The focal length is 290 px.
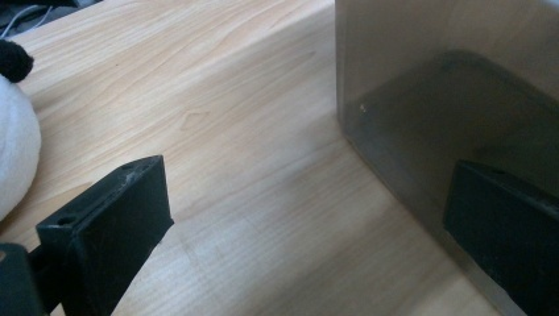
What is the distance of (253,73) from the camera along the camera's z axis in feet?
0.692

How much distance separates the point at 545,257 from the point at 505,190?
1.5 cm

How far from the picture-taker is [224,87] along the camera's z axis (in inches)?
8.09

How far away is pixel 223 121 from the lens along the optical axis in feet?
0.623

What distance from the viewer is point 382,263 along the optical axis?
0.453 feet

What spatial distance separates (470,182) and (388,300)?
0.080m

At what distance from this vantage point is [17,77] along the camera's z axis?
6.10 inches

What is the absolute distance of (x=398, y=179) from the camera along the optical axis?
0.494ft

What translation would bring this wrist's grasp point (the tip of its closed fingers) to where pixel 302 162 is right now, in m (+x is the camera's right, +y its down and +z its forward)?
(0.004, -0.005, 0.056)

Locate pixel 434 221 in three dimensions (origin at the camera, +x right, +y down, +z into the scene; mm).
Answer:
(77, 31, 141)

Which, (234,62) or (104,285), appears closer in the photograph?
(104,285)

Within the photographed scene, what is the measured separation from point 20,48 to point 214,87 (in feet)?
0.356

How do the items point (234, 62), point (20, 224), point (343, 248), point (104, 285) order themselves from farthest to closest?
point (234, 62) → point (20, 224) → point (343, 248) → point (104, 285)

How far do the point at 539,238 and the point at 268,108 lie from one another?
155 millimetres

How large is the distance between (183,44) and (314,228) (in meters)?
0.183

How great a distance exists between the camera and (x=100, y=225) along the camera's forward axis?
0.197 ft

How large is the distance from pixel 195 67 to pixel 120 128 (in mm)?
70

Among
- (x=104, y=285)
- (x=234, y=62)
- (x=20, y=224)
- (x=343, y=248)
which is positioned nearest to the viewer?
(x=104, y=285)

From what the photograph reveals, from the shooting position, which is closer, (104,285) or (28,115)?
(104,285)

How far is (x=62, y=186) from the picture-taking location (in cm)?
17.5

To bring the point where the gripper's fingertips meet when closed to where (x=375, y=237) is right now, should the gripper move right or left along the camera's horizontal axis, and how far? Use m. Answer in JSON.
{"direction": "right", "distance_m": 0.039}

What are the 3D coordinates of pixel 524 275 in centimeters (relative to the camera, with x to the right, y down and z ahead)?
(5.6, 2.7, 6.5)

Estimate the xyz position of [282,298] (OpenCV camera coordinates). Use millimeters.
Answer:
(2, 66, 134)

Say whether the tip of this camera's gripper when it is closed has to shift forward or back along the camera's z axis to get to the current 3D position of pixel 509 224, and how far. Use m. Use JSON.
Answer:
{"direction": "back", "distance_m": 0.047}

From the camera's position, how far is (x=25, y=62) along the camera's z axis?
6.23 inches

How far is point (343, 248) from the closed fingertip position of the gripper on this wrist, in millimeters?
53

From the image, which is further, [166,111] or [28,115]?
[166,111]
